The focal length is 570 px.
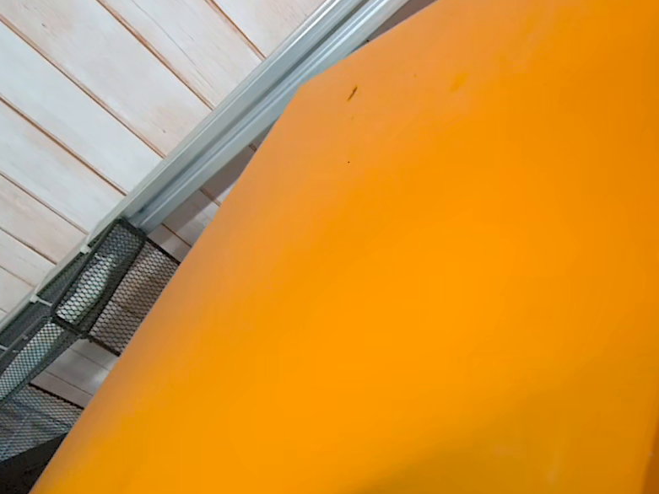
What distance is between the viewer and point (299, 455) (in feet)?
0.380

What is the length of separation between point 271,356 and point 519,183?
0.246 ft

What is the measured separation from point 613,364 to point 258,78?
1.345 ft

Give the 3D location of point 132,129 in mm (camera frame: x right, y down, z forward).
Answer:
(-164, -92, 574)

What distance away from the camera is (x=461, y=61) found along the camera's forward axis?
0.594ft

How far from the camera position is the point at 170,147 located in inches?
22.62

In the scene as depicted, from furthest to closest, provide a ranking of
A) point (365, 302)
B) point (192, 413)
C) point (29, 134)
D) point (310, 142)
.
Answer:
1. point (29, 134)
2. point (310, 142)
3. point (192, 413)
4. point (365, 302)

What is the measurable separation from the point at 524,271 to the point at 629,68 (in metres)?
0.051

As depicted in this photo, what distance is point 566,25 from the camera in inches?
5.74

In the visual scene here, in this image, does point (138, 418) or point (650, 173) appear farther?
point (138, 418)

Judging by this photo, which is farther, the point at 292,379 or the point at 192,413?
the point at 192,413

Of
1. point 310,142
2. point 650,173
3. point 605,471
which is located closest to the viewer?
point 605,471

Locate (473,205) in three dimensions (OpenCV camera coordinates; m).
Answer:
(0.033, -0.009, 0.125)

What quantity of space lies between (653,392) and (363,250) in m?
0.091

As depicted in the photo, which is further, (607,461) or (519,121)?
(519,121)

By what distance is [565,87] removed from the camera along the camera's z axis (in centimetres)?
12.8

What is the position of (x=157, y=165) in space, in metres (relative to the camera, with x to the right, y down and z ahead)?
(-0.139, -0.061, 0.553)

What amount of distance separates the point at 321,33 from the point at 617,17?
30.9cm

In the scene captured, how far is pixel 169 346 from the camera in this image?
0.695ft

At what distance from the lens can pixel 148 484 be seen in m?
0.159

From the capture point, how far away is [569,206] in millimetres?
102

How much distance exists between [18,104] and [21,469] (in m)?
0.387

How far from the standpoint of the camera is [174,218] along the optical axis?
62.4 cm
